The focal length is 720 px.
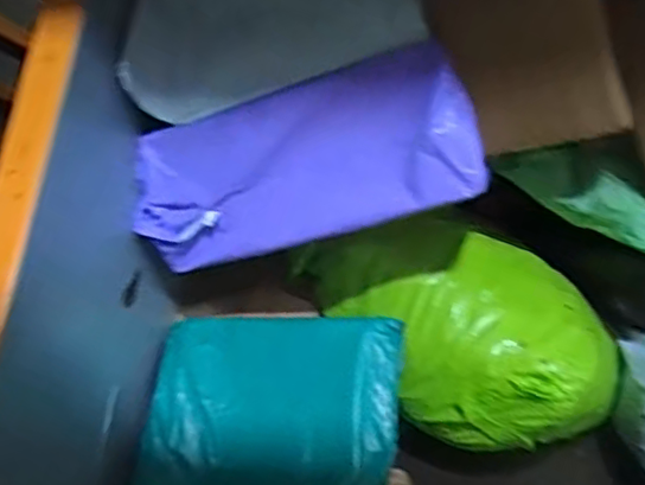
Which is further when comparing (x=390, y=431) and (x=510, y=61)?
(x=390, y=431)

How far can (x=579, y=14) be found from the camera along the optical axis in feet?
1.755

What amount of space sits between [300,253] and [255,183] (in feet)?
0.465

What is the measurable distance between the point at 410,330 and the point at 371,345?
0.040 meters

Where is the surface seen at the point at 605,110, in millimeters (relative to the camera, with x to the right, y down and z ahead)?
(223, -103, 561)

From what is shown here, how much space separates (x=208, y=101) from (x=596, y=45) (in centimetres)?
32.1

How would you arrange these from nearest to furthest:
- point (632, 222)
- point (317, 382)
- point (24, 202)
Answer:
point (24, 202), point (632, 222), point (317, 382)

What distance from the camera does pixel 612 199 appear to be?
61.7cm

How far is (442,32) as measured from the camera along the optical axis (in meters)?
0.588

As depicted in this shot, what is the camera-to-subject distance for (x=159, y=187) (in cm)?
67.8

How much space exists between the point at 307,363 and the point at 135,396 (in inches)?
6.37

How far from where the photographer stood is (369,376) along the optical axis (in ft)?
2.181

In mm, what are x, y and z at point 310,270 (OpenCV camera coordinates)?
(-13, 30, 758)

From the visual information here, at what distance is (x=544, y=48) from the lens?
54.8cm

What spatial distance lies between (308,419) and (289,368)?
55 mm

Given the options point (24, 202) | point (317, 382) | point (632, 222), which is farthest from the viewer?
point (317, 382)

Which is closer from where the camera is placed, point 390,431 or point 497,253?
point 390,431

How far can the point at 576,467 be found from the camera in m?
0.745

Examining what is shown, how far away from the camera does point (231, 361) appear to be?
69.5 centimetres

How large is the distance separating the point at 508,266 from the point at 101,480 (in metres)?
0.422

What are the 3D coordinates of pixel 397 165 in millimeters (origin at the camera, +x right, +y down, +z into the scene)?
(63, -64, 600)

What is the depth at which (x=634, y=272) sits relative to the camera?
2.109ft

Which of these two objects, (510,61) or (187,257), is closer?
(510,61)
